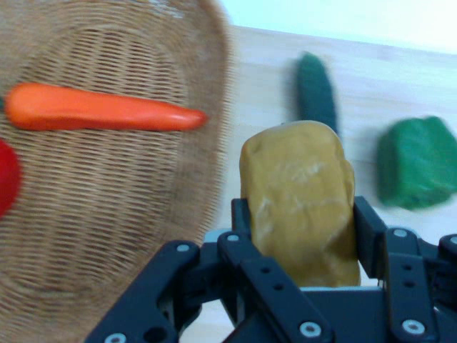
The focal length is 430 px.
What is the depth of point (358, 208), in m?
0.175
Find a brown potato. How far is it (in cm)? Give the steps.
Location: (300, 196)
Edges: (249, 208), (353, 201)
Span in pixels = sqrt((353 - 249)**2 + (208 - 201)**2) = 104 px
True span ~ 4.4 cm
Depth = focal length * true span / span in pixels = 430 * 4.4 / 104 = 18.2 cm
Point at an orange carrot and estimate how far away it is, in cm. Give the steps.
Location: (100, 108)
Edges: (5, 106), (184, 107)
Span in pixels = sqrt((184 - 5)**2 + (107 - 106)**2) = 179 px
True span ~ 15.6 cm
Depth = focal length * true span / span in pixels = 430 * 15.6 / 179 = 37.5 cm
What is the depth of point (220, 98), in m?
0.381
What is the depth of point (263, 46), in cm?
46.6
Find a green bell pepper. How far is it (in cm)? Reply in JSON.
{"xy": [417, 163], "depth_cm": 37.3}
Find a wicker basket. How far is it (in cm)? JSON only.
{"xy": [107, 235], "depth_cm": 38.2}
